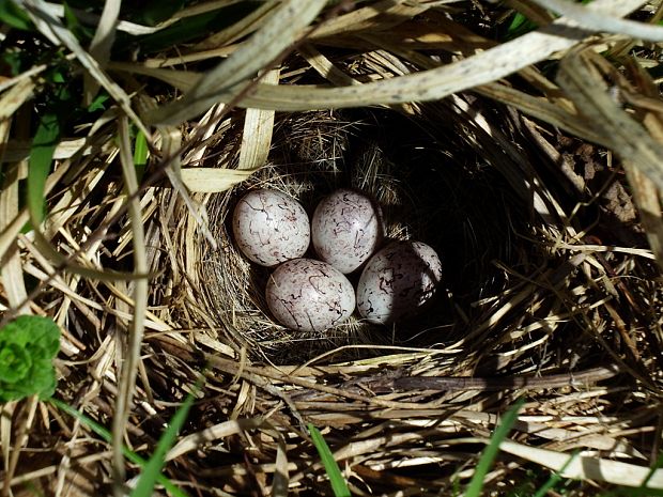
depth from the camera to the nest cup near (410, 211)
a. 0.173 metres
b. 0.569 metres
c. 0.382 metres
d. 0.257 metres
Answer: d
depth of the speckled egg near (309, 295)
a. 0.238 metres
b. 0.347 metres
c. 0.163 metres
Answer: a
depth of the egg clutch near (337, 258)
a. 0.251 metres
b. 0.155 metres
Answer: a
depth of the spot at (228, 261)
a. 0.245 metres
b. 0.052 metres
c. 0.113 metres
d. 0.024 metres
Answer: a
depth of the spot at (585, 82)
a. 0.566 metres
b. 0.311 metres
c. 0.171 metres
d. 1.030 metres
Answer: c
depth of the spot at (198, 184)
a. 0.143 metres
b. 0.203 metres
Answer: b
